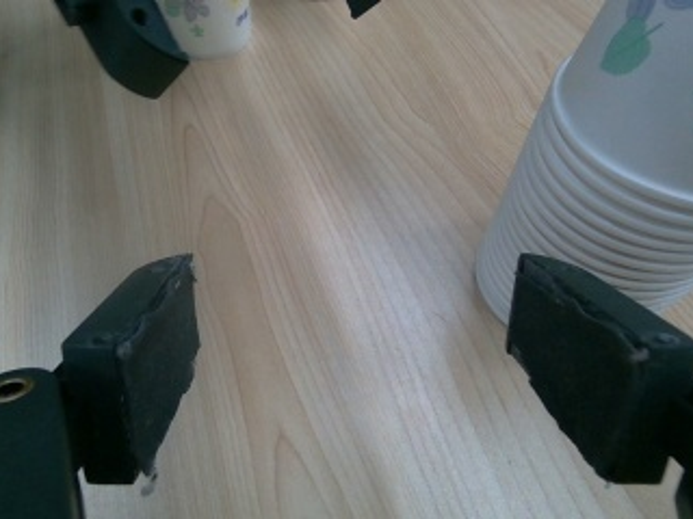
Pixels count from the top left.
[request] Nearer to camera: the surface at column 522, row 98, or the surface at column 202, row 448?
[A] the surface at column 202, row 448 [B] the surface at column 522, row 98
[reply] A
[request] Can you tell how far the surface at column 304, row 251 is from the camera?
[A] 225 millimetres [B] 425 millimetres [C] 119 millimetres
[reply] A
[request] Can you tell how far the surface at column 53, row 238 is from the camera?
[A] 402 millimetres [B] 228 millimetres
[reply] B
